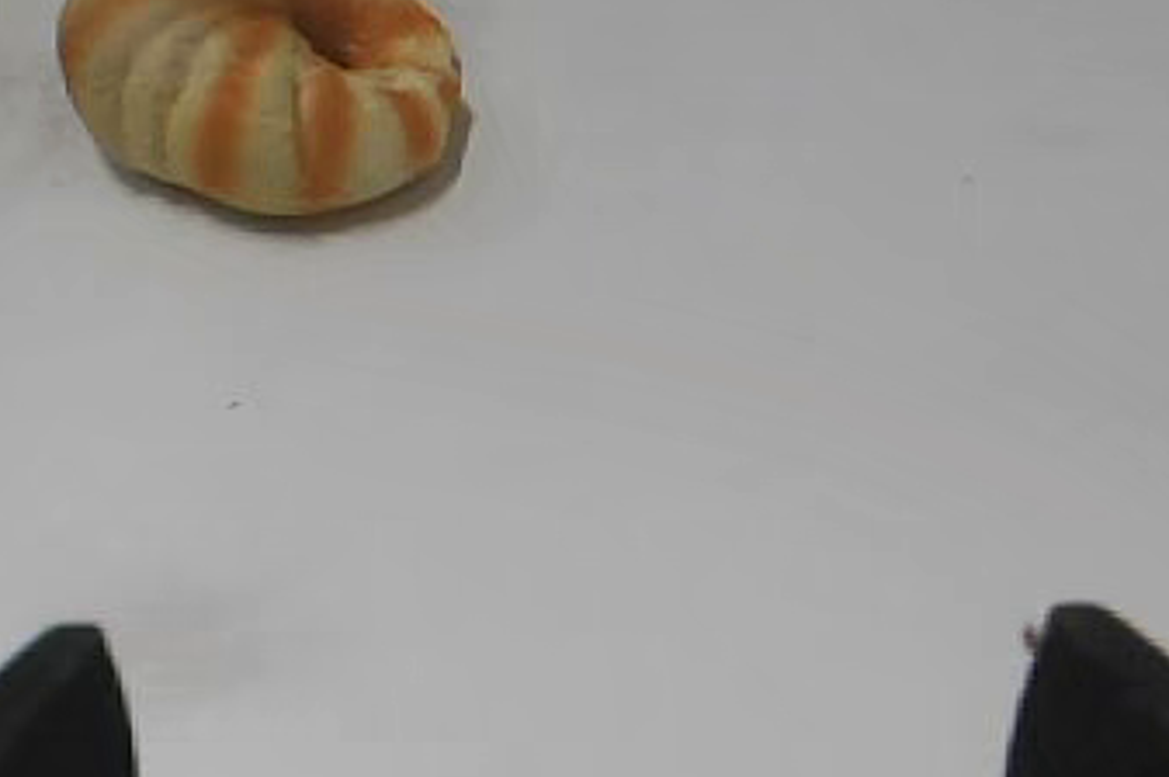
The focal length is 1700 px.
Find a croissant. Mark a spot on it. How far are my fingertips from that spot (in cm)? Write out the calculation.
Where the fingertips would meet: at (584, 758), depth ≈ 12.1 cm
Croissant: at (251, 64), depth ≈ 40.6 cm
Forward = object depth - fingertip depth = 40.6 - 12.1 = 28.5 cm
Right of the fingertips ≈ -8.2 cm
Down from the fingertips ≈ -10.6 cm
Straight-line distance = sqrt(forward^2 + right^2 + down^2) = sqrt(28.5^2 + (-8.2)^2 + (-10.6)^2) = 31.5 cm
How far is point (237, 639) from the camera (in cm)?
35.2
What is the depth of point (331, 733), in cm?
33.9
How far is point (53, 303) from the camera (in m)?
0.408
